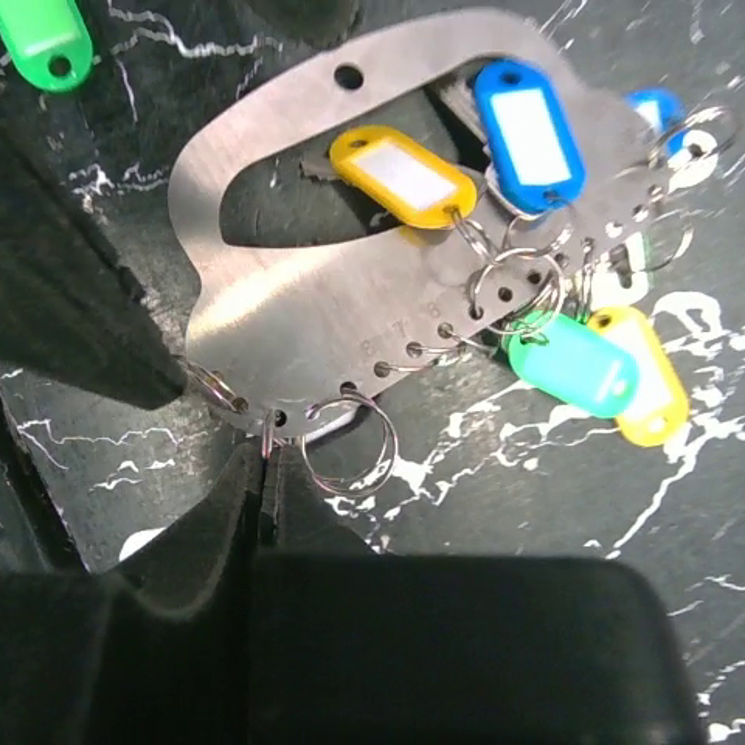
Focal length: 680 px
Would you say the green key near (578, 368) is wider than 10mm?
Yep
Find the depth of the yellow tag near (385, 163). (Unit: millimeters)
Approximately 176mm
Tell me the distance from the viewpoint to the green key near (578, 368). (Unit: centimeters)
Approximately 19.1cm
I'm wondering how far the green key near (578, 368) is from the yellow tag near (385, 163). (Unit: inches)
Approximately 3.1in
